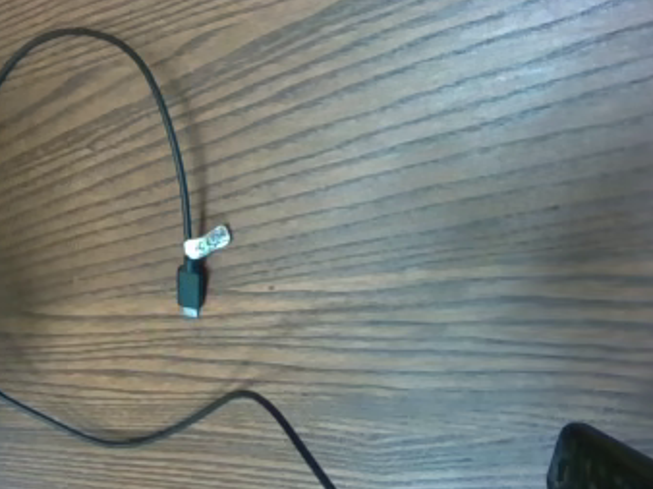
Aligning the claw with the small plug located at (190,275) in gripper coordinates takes 2.9 centimetres to the left and 7.7 centimetres down.
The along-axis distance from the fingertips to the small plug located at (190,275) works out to 19.3 centimetres.
